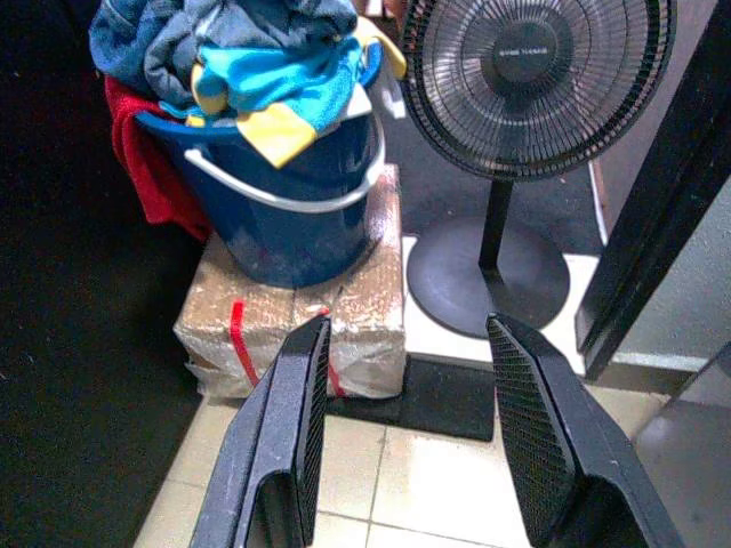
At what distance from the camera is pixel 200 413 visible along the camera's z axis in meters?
0.856

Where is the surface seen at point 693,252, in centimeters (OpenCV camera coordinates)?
(40.4, -2.1, 56.6)

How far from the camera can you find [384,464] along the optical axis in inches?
30.88

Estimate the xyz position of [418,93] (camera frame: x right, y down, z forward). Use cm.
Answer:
(7.2, -24.5, 63.8)

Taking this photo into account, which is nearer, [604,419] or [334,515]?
[604,419]

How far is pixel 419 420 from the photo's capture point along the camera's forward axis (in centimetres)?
81.0

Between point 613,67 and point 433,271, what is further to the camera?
point 433,271

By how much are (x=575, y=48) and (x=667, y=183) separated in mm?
201

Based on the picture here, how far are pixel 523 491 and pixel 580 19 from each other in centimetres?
63.0

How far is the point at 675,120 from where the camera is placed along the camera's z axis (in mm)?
528

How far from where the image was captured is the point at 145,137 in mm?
519

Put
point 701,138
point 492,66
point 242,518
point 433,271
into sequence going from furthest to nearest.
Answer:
point 433,271, point 492,66, point 701,138, point 242,518

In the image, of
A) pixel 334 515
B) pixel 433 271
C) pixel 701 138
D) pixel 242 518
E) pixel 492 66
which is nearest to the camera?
pixel 242 518

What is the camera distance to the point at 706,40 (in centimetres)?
47.1

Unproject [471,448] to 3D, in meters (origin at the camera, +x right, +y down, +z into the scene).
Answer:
(0.180, 0.306, 0.791)

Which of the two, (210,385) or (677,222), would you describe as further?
(210,385)

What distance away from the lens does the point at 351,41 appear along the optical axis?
0.484 meters

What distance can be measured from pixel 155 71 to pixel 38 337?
0.310 metres

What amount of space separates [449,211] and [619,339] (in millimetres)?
481

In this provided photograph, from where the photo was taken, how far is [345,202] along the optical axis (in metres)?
0.558

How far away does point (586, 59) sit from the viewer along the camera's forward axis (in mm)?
575

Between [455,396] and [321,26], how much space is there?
0.638 m

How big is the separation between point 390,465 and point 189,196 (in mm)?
538
